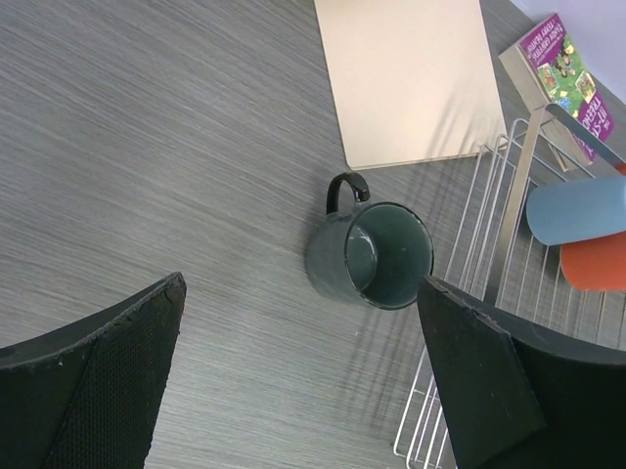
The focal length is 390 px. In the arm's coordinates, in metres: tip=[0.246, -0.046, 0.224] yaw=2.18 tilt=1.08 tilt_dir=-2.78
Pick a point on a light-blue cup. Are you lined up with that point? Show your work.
Light-blue cup: at (585, 209)
Where the gripper would land if it went straight down: (208, 290)
Offset right in the picture: about 0.387 m
Offset up in the picture: about 0.088 m
Picture right, in the arm's axes = (cos(yaw), sin(yaw)) = (cos(2.18), sin(2.18)) = (-0.572, 0.820)
Picture up, in the arm's axes = (-sin(yaw), cos(yaw)) = (-0.820, -0.572)
Move = offset right * picture right + offset up * picture up = 0.387 * (-0.572, 0.820) + 0.088 * (-0.820, -0.572) = (-0.294, 0.267) m
New position = tip + move = (0.246, -0.046) + (-0.294, 0.267) = (-0.048, 0.221) m
Length of the move = sqrt((-0.294)^2 + 0.267^2) = 0.397 m
Lined up (within 0.02 m)? 0.397 >= 0.02, so no
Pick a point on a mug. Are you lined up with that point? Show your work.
Mug: at (370, 254)
Where the gripper would land if it went straight down: (208, 290)
Offset right in the picture: about 0.161 m
Offset up in the picture: about 0.037 m
Picture right, in the arm's axes = (cos(yaw), sin(yaw)) = (cos(2.18), sin(2.18)) = (-0.572, 0.820)
Picture up, in the arm's axes = (-sin(yaw), cos(yaw)) = (-0.820, -0.572)
Move = offset right * picture right + offset up * picture up = 0.161 * (-0.572, 0.820) + 0.037 * (-0.820, -0.572) = (-0.122, 0.111) m
New position = tip + move = (0.246, -0.046) + (-0.122, 0.111) = (0.124, 0.065) m
Length of the move = sqrt((-0.122)^2 + 0.111^2) = 0.165 m
Lined up (within 0.02 m)? 0.165 >= 0.02, so no
